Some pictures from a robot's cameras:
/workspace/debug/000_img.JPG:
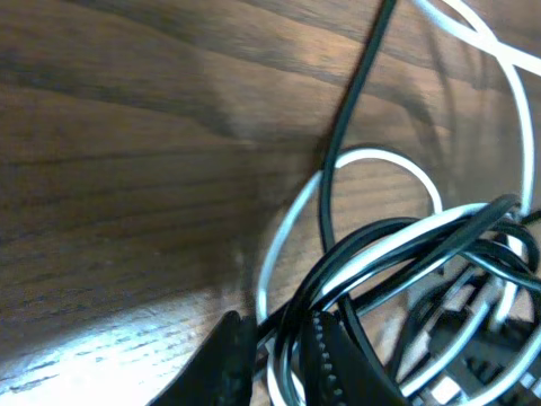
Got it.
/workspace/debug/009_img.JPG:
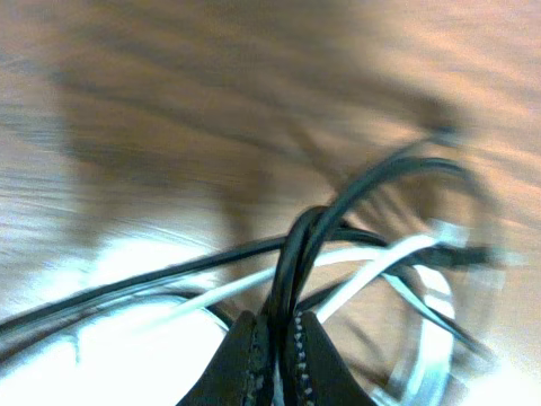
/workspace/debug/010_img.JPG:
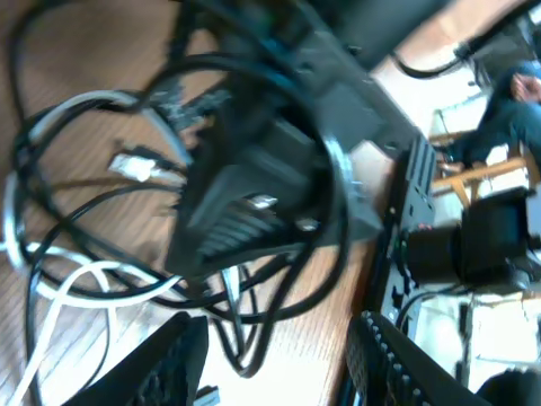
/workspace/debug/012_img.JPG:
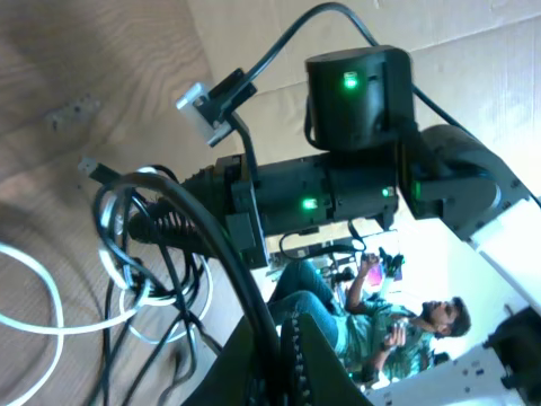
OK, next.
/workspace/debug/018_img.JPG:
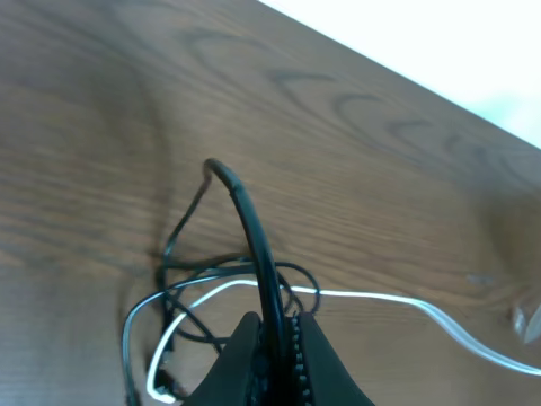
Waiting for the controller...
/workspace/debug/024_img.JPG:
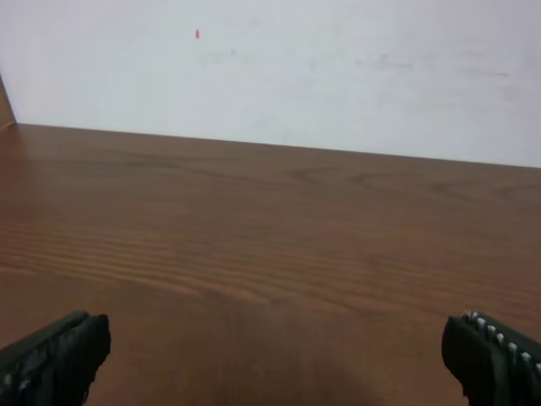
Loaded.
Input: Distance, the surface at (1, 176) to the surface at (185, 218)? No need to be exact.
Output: 11 inches
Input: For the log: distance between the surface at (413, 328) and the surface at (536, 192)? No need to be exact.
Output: 14 inches
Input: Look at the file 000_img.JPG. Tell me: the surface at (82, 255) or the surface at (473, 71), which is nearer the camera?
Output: the surface at (82, 255)
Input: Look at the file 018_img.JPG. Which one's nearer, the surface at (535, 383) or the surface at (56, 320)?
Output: the surface at (56, 320)
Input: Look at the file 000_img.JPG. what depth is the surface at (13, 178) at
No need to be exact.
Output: 3 inches
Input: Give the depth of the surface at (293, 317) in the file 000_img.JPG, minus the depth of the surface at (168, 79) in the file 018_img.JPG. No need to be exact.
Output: -11 inches
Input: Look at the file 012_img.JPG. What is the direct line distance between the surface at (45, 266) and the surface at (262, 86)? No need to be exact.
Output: 25 inches
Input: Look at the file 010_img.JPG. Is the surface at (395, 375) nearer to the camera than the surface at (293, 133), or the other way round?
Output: the surface at (395, 375)
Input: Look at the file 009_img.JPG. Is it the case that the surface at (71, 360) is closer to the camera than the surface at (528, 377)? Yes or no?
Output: yes
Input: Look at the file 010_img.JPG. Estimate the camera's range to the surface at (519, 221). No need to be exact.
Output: 12 inches
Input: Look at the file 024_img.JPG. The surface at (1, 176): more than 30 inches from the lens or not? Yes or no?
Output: no
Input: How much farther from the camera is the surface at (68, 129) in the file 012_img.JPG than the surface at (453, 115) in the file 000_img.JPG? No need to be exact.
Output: 7 inches
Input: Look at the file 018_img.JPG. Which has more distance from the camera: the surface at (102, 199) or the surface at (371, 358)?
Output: the surface at (371, 358)
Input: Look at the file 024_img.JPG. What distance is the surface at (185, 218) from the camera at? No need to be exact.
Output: 17 inches
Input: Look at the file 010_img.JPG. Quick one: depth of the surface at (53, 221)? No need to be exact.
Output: 9 inches
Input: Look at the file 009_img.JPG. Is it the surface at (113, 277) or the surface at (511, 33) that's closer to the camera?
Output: the surface at (113, 277)
